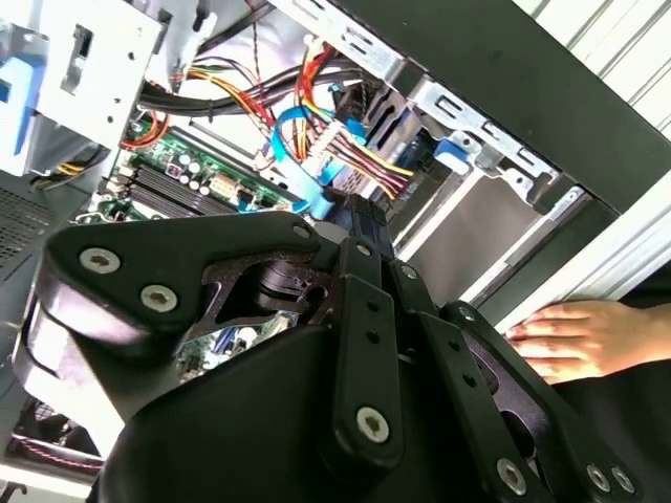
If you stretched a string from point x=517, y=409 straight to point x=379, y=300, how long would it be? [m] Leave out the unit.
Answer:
0.044
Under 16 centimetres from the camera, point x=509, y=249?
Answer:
Nope.
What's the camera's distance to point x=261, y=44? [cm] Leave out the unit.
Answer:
30.8
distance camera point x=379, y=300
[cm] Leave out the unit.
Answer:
9.8
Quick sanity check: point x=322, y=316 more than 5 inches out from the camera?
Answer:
Nope.
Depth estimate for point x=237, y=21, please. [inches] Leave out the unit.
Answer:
11.8
